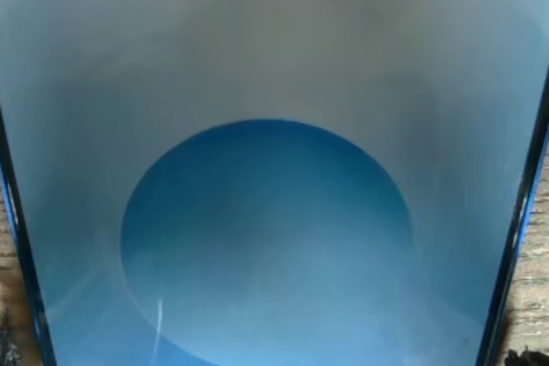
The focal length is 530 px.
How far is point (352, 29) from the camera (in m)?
0.068
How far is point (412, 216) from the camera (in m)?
0.081
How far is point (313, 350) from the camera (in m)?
0.092
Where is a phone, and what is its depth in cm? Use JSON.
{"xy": [272, 65], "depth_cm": 7.0}
